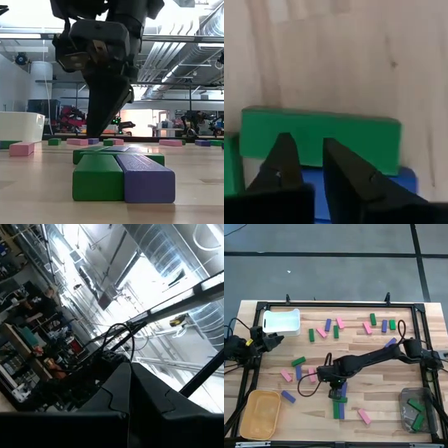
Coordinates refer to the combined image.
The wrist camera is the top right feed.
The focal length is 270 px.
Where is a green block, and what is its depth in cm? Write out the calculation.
Location: (362, 139)
Opposite edges: (318, 166), (323, 112)
Span in pixels = sqrt((323 - 318)**2 + (166 - 112)**2) = 54 px
Real span ~ 2.6 cm
Depth = focal length * real span / span in pixels = 270 * 2.6 / 54 = 13.0 cm
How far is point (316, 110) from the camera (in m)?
0.138
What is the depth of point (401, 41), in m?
0.127
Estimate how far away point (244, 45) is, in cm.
14.0
